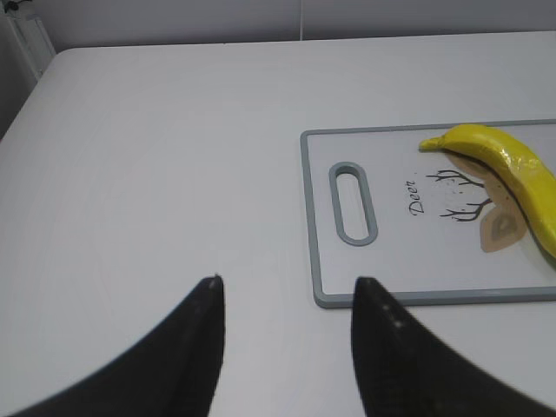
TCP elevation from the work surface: 235mm
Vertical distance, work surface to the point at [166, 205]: 0mm
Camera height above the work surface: 346mm
